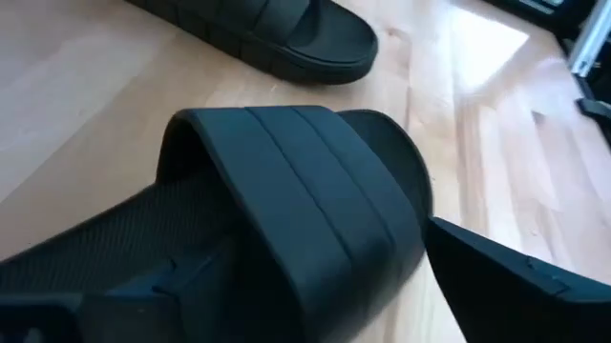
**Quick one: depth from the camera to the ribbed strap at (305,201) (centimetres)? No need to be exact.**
11 centimetres or so.

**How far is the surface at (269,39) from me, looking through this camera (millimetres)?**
The surface at (269,39) sits about 215 millimetres away.

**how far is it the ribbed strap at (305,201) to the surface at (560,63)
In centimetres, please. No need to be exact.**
Best guess: 51 centimetres.

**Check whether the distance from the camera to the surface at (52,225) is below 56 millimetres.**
Nope

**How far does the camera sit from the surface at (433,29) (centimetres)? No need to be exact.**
37 centimetres or so.

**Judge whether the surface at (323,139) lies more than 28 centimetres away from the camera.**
Nope

